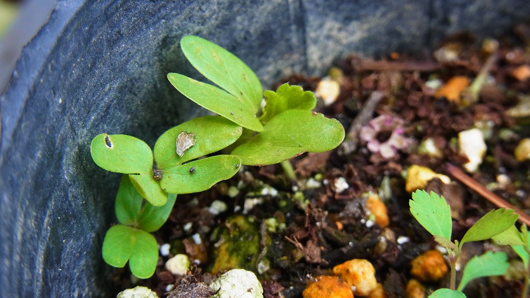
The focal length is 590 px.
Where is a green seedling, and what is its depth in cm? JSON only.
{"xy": [243, 105], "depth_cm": 7.8}
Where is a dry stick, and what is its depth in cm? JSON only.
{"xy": [360, 123], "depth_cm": 9.5}
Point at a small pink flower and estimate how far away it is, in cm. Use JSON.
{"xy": [385, 136], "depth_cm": 9.3}
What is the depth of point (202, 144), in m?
0.073
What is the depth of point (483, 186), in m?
0.087
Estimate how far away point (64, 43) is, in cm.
6.6
